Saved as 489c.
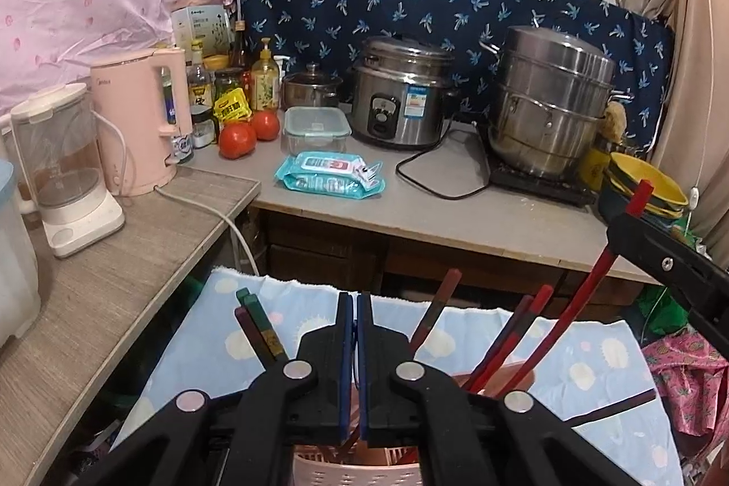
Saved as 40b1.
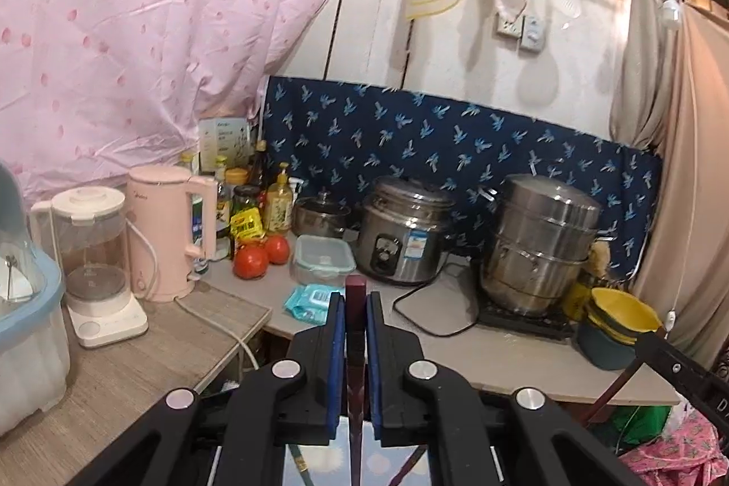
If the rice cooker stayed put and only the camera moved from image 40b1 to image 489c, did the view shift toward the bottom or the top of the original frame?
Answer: The bottom.
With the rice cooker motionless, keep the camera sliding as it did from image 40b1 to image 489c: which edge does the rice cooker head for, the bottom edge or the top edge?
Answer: The top edge.
